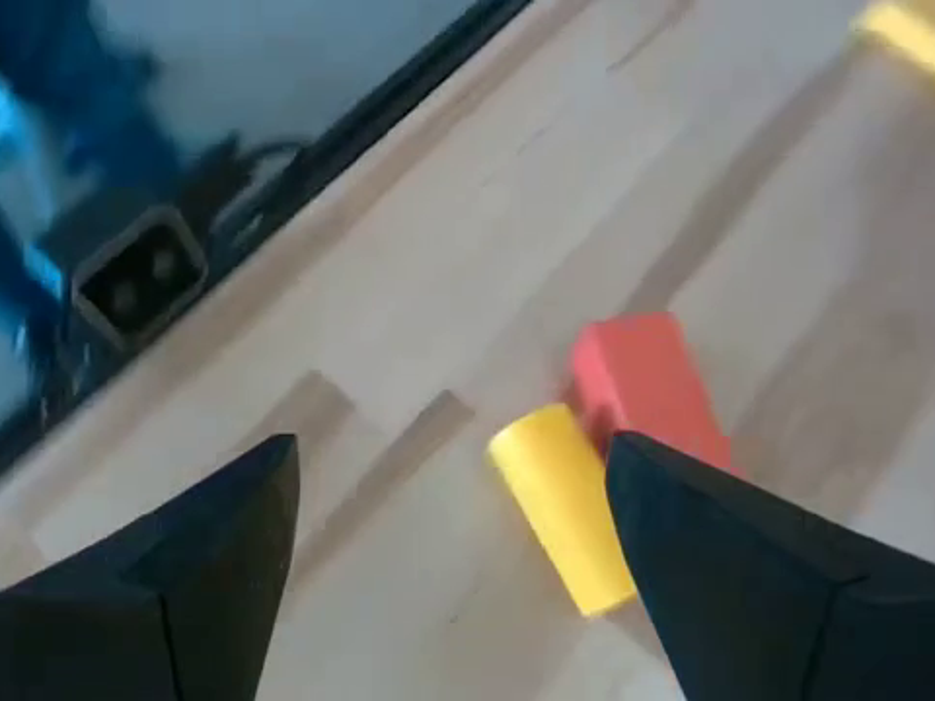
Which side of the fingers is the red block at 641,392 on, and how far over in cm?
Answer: right 6.6 cm
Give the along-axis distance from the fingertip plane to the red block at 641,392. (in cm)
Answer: about 8.7 cm
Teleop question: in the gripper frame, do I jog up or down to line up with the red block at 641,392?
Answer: down
